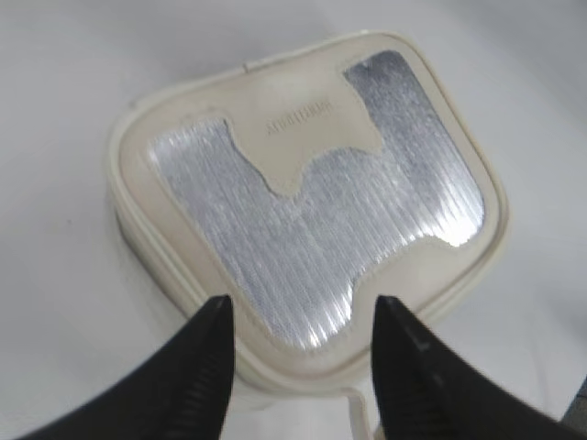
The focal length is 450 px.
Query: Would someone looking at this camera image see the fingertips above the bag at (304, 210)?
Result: No.
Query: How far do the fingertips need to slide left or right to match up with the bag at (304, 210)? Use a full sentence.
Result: I need to move sideways to line up with the bag at (304, 210), and the move is 0.2 cm to the right.
